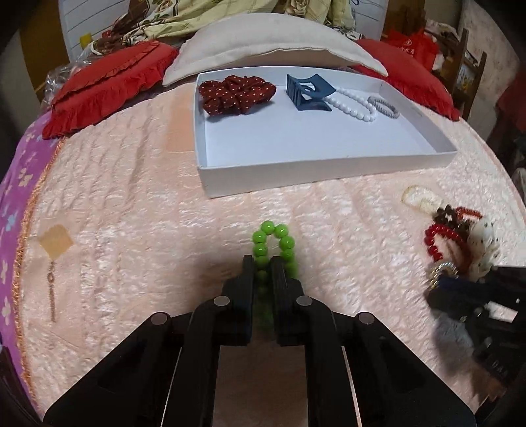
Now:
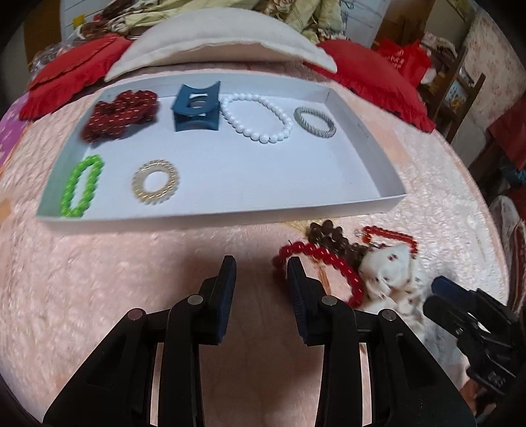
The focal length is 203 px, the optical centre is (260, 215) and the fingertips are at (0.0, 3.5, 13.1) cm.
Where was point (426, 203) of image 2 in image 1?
[478, 185]
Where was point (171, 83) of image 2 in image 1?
[265, 75]
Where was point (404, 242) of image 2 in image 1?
[476, 218]
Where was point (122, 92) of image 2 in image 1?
[227, 76]
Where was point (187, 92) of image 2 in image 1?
[296, 81]
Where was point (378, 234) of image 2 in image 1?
[465, 213]
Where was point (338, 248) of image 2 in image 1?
[454, 225]
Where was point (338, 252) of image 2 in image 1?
[454, 227]
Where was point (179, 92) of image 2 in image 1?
[288, 80]
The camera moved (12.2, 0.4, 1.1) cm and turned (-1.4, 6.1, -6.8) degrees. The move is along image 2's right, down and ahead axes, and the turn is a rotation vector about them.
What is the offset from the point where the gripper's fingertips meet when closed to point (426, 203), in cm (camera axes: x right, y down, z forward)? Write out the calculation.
In image 1: (478, 185)
Lens distortion: too large to triangulate
Depth by eye ≈ 21.3 cm
Right of the camera ≈ 23.3 cm
Down from the camera ≈ -1.7 cm
From the fingertips = (right, down, depth) - fingertips = (23.3, -1.7, 21.3) - (0.0, 3.5, 13.1) = (23.3, -5.2, 8.2) cm
Between the fingers? no
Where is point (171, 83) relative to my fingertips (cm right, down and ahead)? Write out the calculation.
In image 1: (265, 75)
Lens distortion: too large to triangulate
Depth by eye ≈ 20.8 cm
Right of the camera ≈ -11.8 cm
Down from the camera ≈ -17.4 cm
From the fingertips = (right, down, depth) - fingertips = (-11.8, -17.4, 20.8) - (0.0, 3.5, 13.1) = (-11.8, -20.9, 7.7) cm
Between the fingers? no
